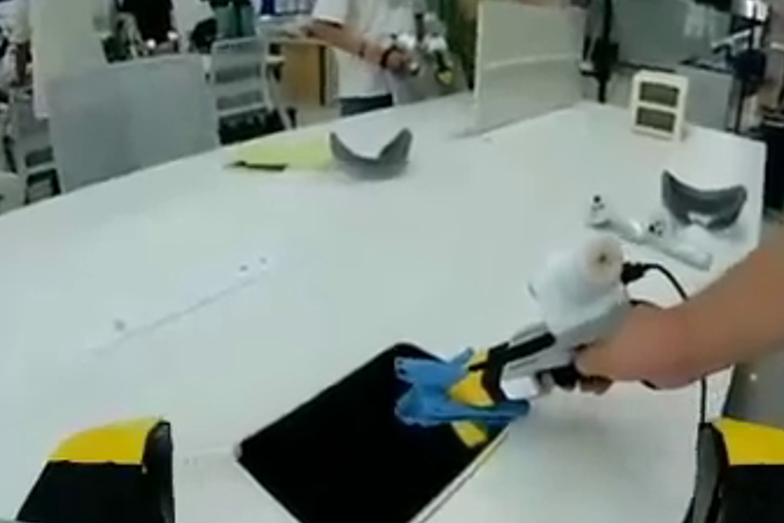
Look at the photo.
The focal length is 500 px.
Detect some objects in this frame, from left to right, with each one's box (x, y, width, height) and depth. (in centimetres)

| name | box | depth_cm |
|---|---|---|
| white office chair | [47, 54, 172, 137] | 103.0 |
| white office chair | [210, 37, 79, 91] | 307.4 |
| yellow flat object | [231, 133, 103, 37] | 116.5 |
| dark gray curved object | [329, 128, 84, 52] | 105.5 |
| dark gray curved object | [660, 170, 87, 61] | 82.0 |

